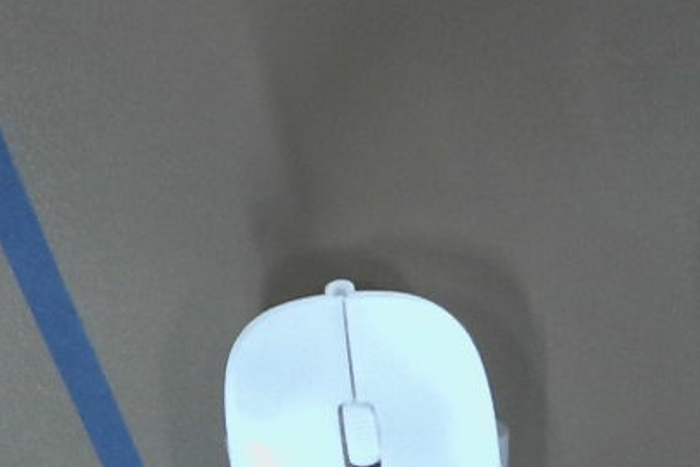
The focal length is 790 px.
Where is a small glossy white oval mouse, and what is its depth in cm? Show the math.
Location: (363, 438)
Opposite edges: (226, 421), (495, 421)
Span in pixels = 495 − 226 = 269 px
True span ≈ 5.7 cm
Depth = focal length × true span / span in pixels = 790 × 5.7 / 269 = 16.7 cm
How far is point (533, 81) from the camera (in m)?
0.161
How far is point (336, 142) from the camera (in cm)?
16.7
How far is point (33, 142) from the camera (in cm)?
16.7
